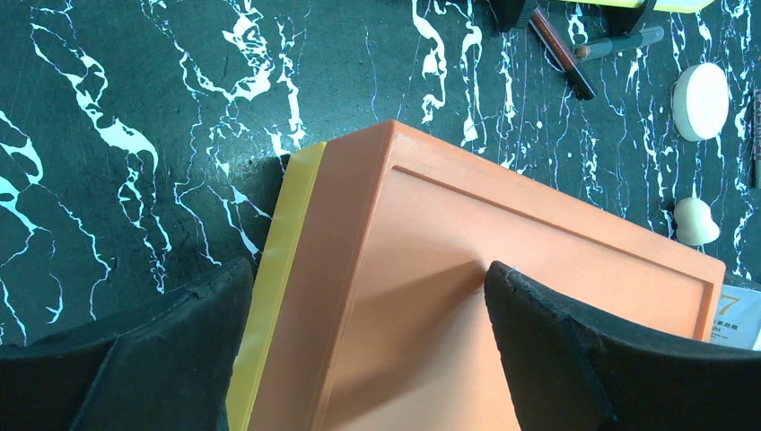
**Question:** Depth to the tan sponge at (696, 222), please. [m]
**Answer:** Looks like 0.428 metres.

